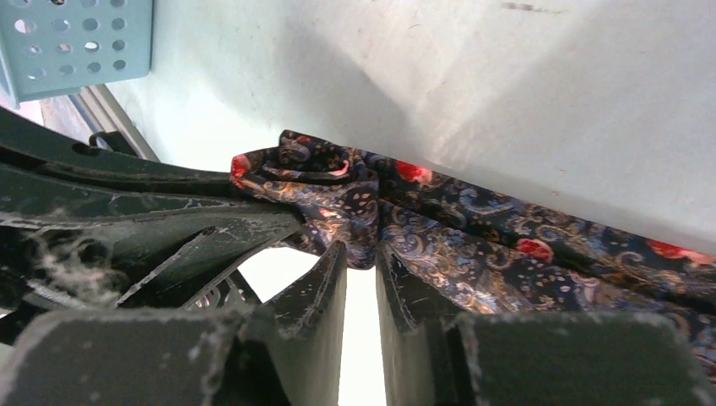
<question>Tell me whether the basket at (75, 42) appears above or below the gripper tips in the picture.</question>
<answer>above</answer>
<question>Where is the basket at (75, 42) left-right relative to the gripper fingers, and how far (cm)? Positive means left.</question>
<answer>+17.1</answer>
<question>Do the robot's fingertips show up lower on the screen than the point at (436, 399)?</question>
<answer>no</answer>
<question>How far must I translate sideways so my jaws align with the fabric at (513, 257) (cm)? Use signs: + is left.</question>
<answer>-5.5</answer>
